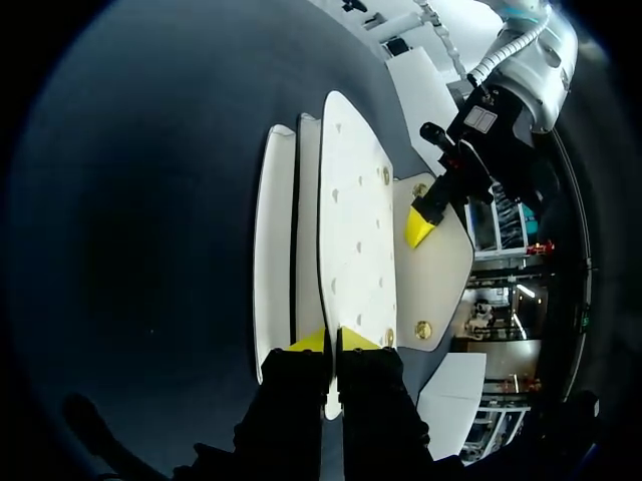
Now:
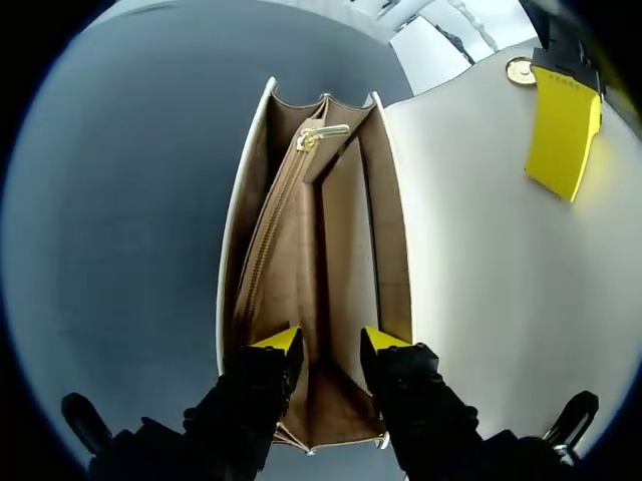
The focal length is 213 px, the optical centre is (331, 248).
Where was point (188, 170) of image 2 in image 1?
[256, 137]
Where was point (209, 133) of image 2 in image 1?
[275, 106]
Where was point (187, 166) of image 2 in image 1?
[255, 132]
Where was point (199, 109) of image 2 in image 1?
[263, 77]
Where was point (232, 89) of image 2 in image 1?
[290, 71]
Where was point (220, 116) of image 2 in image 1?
[283, 93]
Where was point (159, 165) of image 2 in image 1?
[222, 120]
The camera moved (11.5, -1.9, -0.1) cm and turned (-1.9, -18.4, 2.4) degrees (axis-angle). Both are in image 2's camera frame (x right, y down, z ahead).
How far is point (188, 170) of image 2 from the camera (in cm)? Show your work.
Match in image 1: (256, 137)
Lens distortion: too large to triangulate
Depth by eye ≈ 15.0 cm
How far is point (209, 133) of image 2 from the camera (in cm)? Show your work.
Match in image 1: (275, 106)
Lens distortion: too large to triangulate
Depth by eye ≈ 16.0 cm
